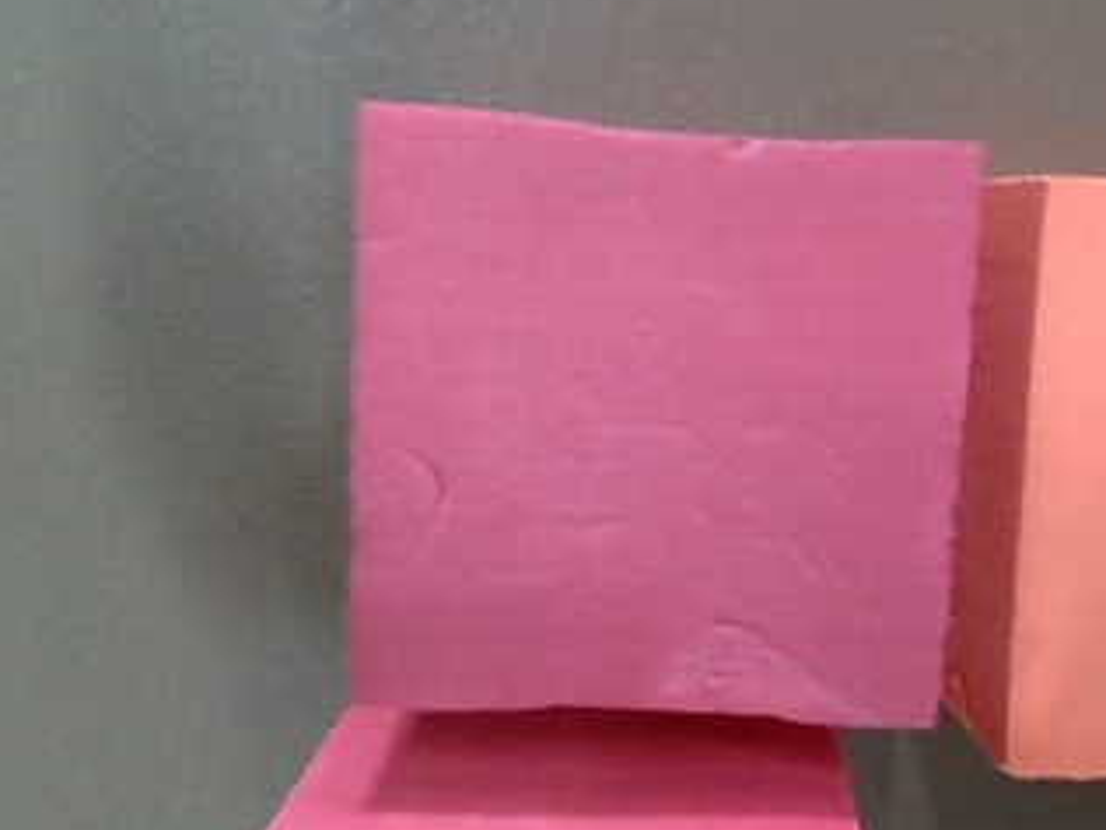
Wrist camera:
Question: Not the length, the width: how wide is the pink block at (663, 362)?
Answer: 5.8 centimeters.

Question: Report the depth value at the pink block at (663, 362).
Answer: 12.9 centimeters.

